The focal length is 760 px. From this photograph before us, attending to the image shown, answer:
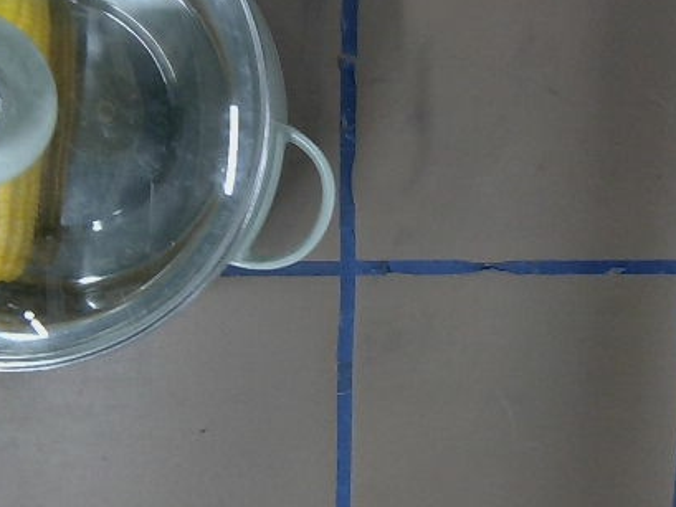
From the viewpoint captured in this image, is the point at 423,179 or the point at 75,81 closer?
the point at 75,81

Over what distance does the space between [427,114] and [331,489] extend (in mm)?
257

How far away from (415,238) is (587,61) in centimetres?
15.6

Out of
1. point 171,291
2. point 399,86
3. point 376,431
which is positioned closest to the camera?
point 171,291

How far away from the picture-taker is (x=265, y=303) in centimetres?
49.3

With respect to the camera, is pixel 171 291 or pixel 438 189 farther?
pixel 438 189

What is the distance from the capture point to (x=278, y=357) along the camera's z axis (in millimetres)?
499

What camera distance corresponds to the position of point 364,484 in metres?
0.516

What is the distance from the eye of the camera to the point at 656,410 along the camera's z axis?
0.517m

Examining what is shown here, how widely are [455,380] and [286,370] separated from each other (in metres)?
0.112

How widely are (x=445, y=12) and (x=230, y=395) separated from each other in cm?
28.0

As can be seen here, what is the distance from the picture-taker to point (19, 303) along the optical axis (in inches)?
15.42

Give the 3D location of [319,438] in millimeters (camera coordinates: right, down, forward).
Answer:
(-12, 123, 510)

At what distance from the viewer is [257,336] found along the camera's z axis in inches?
19.55

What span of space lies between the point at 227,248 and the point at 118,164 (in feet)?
0.356

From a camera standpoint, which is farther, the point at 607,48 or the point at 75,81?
the point at 607,48

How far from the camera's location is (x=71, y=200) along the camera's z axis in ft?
1.394

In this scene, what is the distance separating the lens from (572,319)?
504 millimetres

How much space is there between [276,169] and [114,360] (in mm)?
203

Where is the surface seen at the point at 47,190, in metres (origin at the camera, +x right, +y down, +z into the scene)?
(-0.155, -0.034, 0.413)

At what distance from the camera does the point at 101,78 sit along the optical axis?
42.2cm

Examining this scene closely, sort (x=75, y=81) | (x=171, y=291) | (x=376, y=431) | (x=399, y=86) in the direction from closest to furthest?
(x=171, y=291) < (x=75, y=81) < (x=399, y=86) < (x=376, y=431)

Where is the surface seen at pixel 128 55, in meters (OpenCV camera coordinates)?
(-0.115, -0.109, 0.423)
